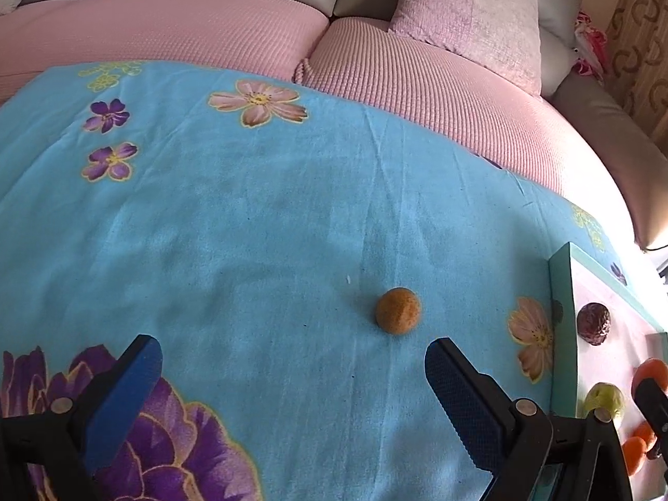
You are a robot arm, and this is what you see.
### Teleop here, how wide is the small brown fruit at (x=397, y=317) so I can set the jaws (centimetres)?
2.6 cm

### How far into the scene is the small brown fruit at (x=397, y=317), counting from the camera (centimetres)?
15.8 cm

